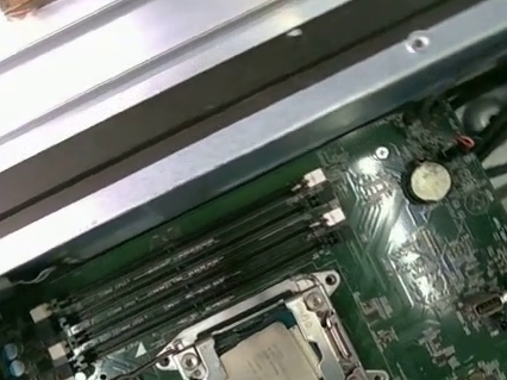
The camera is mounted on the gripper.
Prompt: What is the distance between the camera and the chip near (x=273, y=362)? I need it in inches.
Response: Roughly 9.1 inches.

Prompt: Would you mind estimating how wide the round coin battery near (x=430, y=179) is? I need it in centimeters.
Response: Roughly 2.2 centimeters.

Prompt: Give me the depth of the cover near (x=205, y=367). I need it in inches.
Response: Roughly 9.2 inches.

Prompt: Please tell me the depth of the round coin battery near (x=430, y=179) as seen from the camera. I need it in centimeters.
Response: Roughly 23.5 centimeters.

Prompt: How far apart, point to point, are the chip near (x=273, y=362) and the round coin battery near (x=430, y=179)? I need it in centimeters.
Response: Roughly 12.0 centimeters.

